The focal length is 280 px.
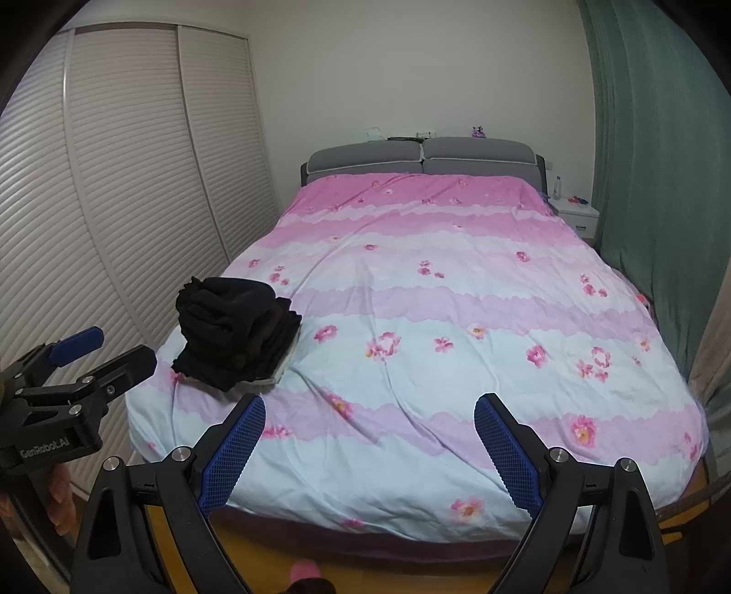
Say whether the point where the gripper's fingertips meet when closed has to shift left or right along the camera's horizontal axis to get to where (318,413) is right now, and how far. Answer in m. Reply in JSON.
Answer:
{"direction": "left", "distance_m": 0.108}

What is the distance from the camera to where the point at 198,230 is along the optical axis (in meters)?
1.494

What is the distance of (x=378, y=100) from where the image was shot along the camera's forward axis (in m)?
1.726

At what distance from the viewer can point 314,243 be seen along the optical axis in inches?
46.35

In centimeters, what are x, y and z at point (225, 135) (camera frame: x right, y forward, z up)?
(-104.6, 157.0, 131.5)

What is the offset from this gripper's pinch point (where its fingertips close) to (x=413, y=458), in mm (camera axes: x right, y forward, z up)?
(80, 324, -221)

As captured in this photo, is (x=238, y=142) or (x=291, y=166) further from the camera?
(x=291, y=166)

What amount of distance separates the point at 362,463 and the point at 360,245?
32.09 inches

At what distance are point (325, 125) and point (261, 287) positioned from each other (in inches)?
76.72

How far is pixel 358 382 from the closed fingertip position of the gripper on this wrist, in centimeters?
50.2

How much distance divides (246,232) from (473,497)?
7.132ft

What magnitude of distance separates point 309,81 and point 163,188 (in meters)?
1.463

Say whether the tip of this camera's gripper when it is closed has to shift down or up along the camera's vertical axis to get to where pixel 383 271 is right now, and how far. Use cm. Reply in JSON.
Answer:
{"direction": "up", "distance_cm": 17.5}

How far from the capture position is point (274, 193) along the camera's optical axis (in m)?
2.346

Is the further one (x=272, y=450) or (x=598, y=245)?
(x=598, y=245)

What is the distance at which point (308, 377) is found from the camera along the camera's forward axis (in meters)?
0.638

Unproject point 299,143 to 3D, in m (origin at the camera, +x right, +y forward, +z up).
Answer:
(-0.582, 2.038, 1.454)

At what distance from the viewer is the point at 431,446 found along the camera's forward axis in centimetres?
47.7

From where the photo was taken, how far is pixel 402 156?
179.6 cm

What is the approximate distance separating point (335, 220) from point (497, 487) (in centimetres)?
128.6

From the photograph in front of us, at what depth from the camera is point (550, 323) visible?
2.132 feet

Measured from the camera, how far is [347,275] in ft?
3.048

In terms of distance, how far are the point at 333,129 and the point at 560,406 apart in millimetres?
2344

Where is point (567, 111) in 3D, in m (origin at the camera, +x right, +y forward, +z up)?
(1.548, 1.328, 1.578)

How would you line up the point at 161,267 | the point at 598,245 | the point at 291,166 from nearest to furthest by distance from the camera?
the point at 161,267
the point at 598,245
the point at 291,166

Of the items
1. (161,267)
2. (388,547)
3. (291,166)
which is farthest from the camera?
(291,166)

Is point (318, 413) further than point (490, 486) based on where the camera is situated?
Yes
